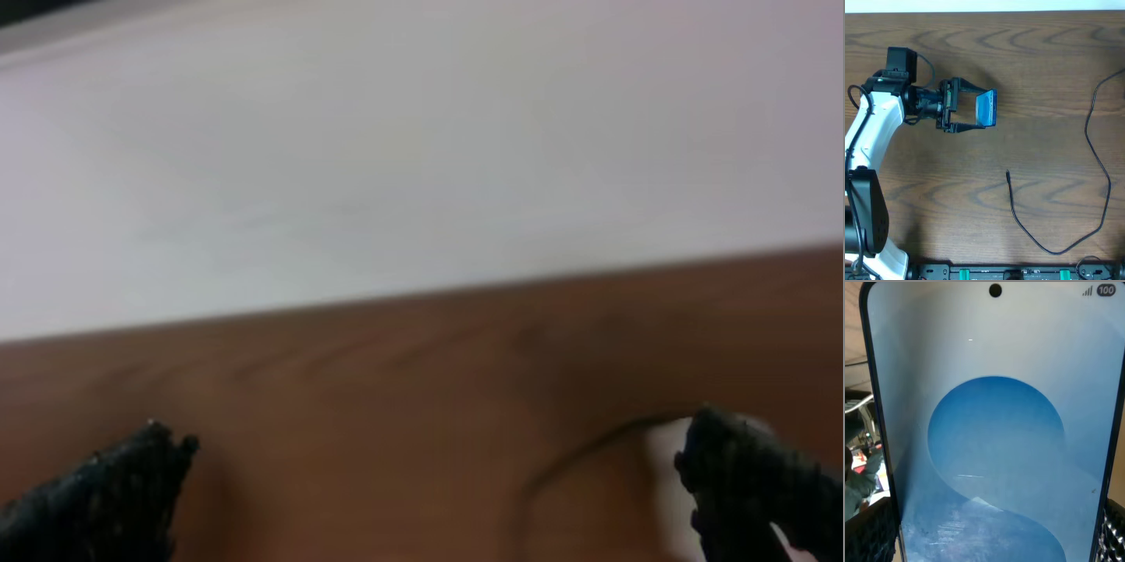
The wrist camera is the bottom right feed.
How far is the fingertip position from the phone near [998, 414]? Close to 4.0 centimetres.
